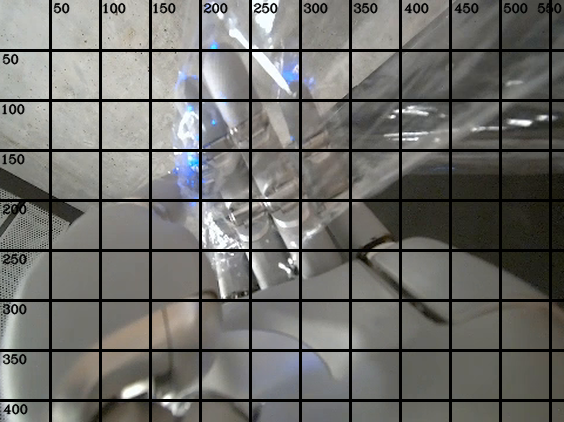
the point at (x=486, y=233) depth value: 0.406 m
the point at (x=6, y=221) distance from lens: 0.874 m
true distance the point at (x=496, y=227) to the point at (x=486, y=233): 0.013 m
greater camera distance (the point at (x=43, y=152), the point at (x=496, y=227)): The point at (x=43, y=152)
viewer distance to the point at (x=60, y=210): 1.033 m
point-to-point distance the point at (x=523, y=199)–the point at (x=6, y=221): 1.477 m
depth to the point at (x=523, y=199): 0.403 m
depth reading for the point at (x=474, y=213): 0.428 m
